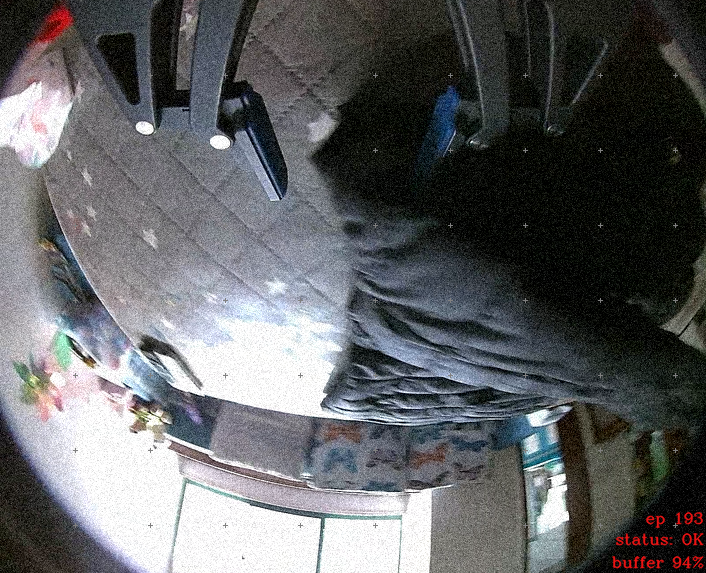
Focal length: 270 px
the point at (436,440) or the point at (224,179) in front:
The point at (224,179).
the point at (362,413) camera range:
39.0 centimetres.
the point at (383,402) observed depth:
35.3 centimetres.
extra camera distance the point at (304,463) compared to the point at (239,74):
139.9 centimetres.
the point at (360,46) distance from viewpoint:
10.2 centimetres.
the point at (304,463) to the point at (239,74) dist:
193.6 centimetres.
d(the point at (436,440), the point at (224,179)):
192.1 centimetres.
